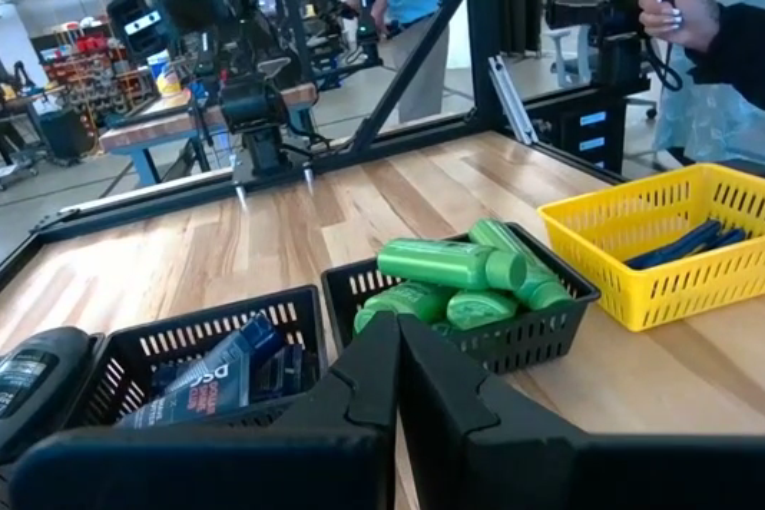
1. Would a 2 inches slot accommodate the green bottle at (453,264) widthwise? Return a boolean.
true
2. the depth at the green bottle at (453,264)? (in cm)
29.0 centimetres
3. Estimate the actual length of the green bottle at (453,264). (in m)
0.100 metres
